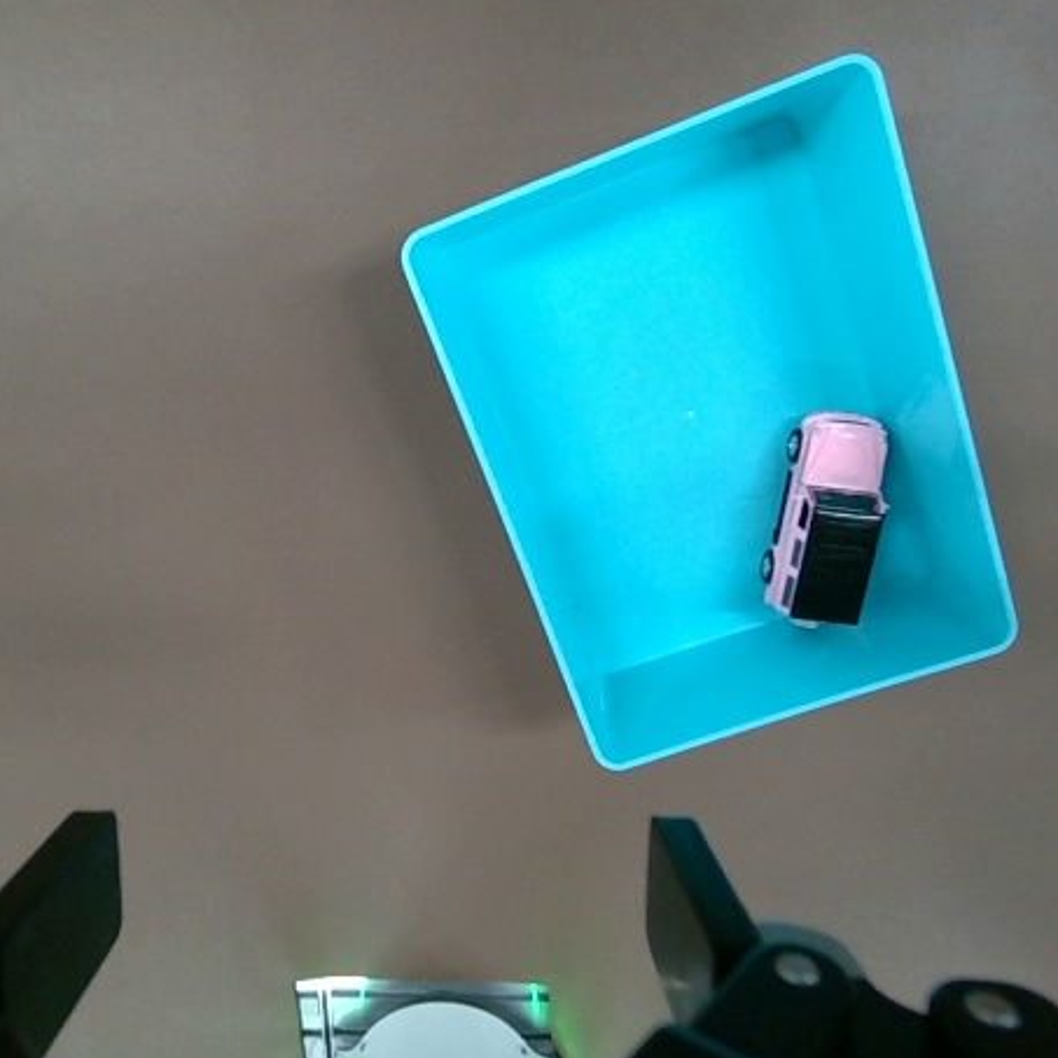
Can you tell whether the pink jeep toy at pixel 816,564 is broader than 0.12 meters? No.
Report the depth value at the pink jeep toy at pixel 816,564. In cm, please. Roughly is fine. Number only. 53
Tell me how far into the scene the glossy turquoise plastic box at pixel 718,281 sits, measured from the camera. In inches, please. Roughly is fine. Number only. 21
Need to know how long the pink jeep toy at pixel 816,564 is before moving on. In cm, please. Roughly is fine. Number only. 13
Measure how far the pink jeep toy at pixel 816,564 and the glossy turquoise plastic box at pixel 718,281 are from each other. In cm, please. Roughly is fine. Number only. 18
